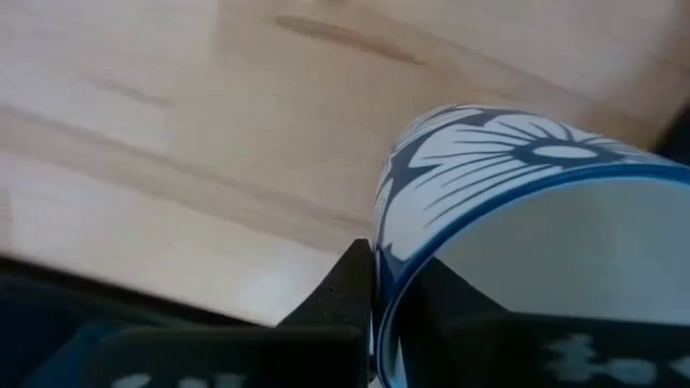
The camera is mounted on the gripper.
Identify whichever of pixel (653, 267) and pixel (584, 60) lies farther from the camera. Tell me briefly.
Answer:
That would be pixel (584, 60).
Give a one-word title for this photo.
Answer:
Grasp
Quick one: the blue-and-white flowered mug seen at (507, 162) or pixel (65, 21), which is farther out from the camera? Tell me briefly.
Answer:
I'd go with pixel (65, 21).
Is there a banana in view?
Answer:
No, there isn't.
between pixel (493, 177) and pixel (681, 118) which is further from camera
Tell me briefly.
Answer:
Pixel (681, 118) is further.
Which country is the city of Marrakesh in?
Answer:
Marrakesh is in Morocco.
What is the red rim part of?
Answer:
The rim is blue, not red, and it belongs to a white cup with a flower pattern.
